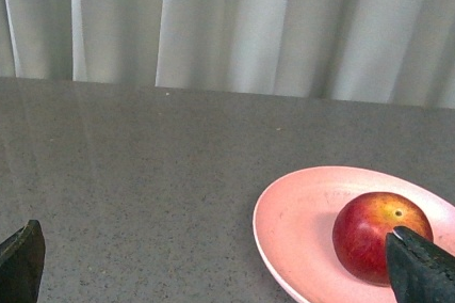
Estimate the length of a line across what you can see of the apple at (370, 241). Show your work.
Real span: about 8.2 cm
Opposite edges: (345, 268), (410, 200)
Span in the image = sqrt((410 - 345)^2 + (268 - 200)^2) = 94 px
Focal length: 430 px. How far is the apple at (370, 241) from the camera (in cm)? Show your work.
Distance from the camera = focal length * real span / span in the image = 430 * 8.2 / 94 = 37.5 cm
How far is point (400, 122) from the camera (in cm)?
65.9
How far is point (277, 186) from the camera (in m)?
0.47
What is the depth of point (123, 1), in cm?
68.7
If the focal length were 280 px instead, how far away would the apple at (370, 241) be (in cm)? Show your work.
Distance from the camera = focal length * real span / span in the image = 280 * 8.2 / 94 = 24.4 cm
